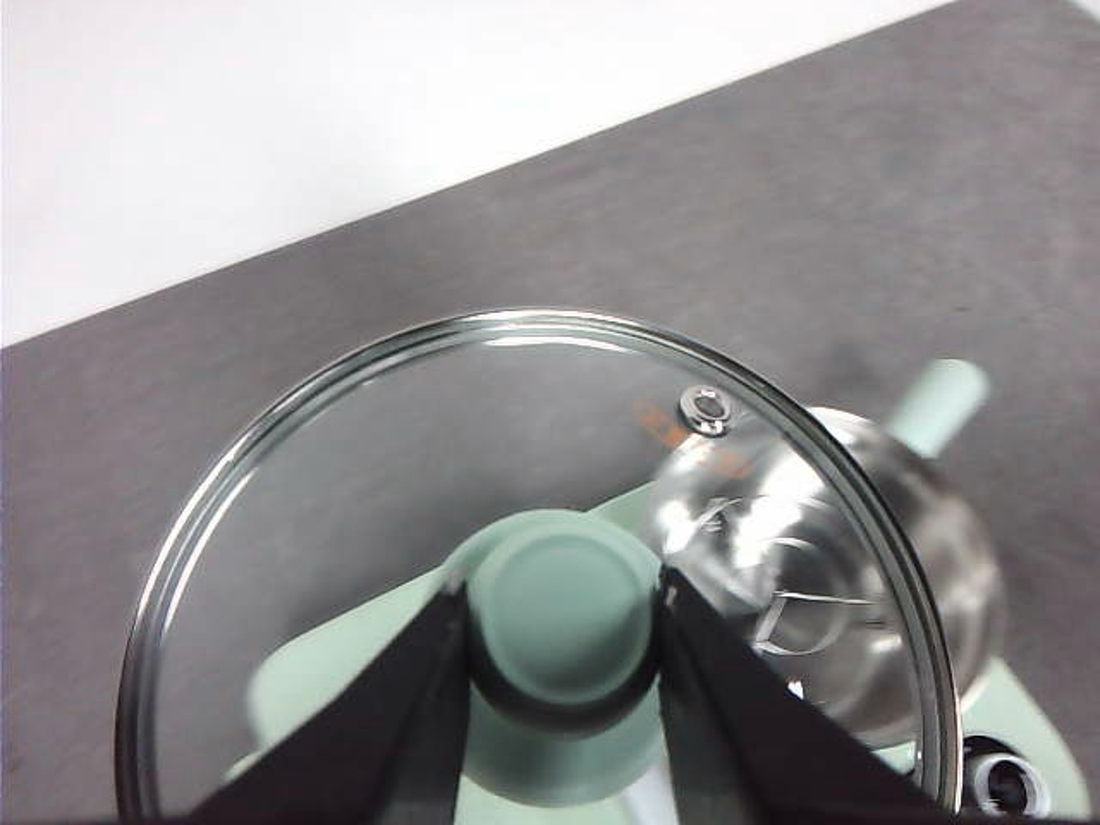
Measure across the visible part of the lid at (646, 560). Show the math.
True size ≈ 15.1 cm
Opposite edges: (157, 564), (913, 558)
Size in the image = √((913 − 157)² + (564 − 558)²) = 756 px
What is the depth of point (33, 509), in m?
0.494
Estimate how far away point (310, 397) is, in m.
0.165
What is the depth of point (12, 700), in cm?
43.9
